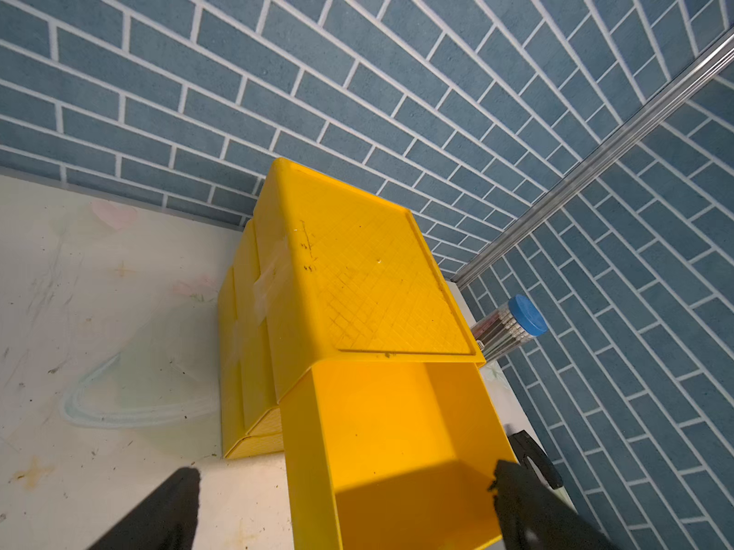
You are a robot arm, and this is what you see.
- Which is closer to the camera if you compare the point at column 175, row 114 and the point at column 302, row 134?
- the point at column 175, row 114
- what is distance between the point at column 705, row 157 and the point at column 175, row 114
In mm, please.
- 899 millimetres
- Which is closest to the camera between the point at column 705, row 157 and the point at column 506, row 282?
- the point at column 705, row 157
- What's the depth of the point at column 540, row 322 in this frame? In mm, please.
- 511 millimetres
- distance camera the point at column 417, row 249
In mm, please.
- 361 millimetres
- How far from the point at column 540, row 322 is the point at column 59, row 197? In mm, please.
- 707 millimetres
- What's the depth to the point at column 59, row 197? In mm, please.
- 379 millimetres
